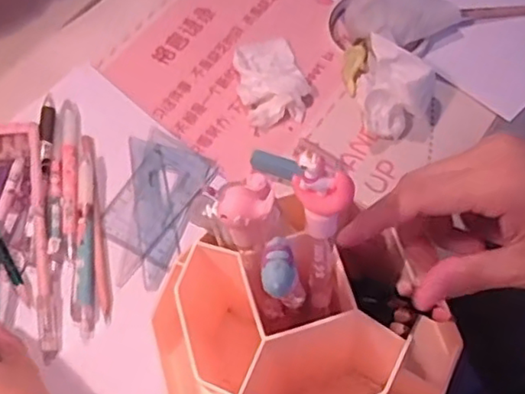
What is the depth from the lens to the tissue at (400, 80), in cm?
47.9
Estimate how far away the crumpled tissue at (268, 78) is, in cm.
50.2
